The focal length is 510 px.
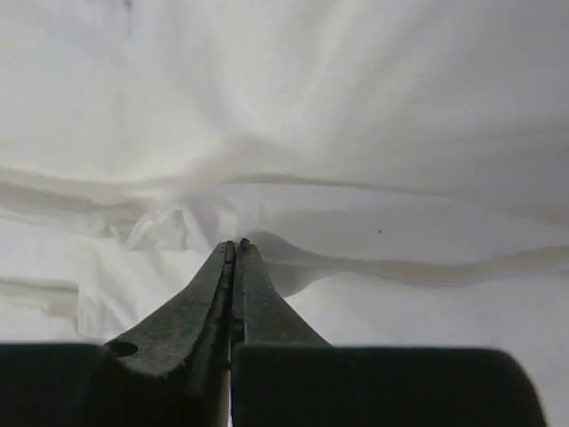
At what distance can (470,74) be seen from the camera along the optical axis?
0.162m

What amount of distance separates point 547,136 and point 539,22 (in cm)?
3.5

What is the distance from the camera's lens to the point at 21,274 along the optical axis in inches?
8.62

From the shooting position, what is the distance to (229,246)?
14.6 centimetres

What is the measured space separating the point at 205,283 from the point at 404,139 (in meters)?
0.093

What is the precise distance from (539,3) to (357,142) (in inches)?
2.66

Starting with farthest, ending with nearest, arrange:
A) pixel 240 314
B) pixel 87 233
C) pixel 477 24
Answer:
pixel 87 233
pixel 477 24
pixel 240 314

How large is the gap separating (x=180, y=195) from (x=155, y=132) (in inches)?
1.02

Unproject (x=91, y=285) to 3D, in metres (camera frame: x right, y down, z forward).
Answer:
(-0.081, 0.030, 0.211)

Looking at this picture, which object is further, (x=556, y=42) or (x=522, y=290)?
(x=522, y=290)

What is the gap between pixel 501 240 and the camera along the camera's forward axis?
0.178m

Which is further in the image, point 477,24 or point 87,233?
point 87,233

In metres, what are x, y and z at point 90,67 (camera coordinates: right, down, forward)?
(-0.068, -0.051, 0.174)

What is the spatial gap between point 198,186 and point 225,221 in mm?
17

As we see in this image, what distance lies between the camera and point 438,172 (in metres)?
0.175

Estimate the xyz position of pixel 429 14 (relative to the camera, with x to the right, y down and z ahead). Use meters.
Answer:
(0.044, -0.061, 0.156)

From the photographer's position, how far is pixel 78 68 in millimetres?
174

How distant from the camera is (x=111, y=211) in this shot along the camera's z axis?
0.659 feet

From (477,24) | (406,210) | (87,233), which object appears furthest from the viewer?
(87,233)

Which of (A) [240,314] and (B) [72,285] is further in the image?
(B) [72,285]

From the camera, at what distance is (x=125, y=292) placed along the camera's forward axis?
208mm

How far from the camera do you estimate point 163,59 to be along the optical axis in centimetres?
17.0

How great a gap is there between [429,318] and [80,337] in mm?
146
